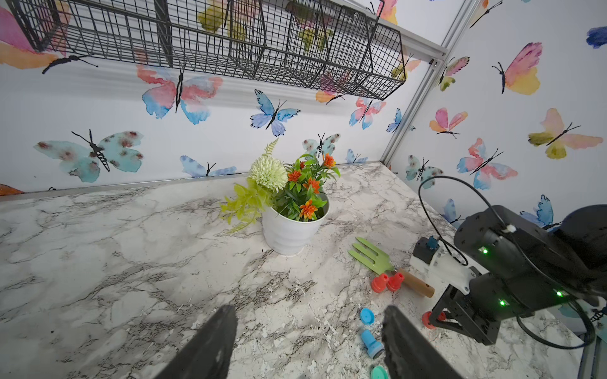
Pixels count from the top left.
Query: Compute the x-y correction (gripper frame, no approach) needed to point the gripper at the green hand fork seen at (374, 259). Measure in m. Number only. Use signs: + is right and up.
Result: [0.157, -0.262]
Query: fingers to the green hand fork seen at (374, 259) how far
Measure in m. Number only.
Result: 0.436
